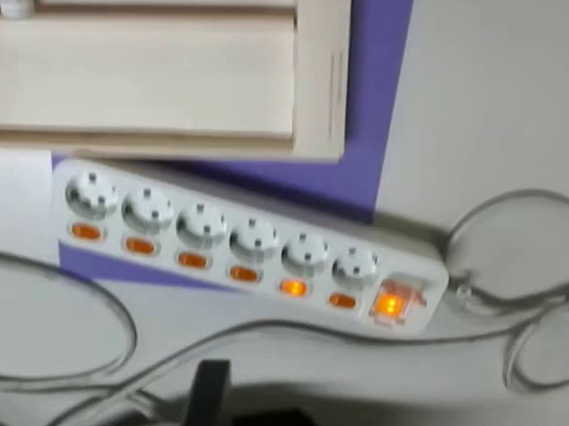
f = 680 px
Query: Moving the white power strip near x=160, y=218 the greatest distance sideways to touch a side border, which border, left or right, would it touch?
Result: right
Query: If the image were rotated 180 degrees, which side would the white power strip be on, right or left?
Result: right
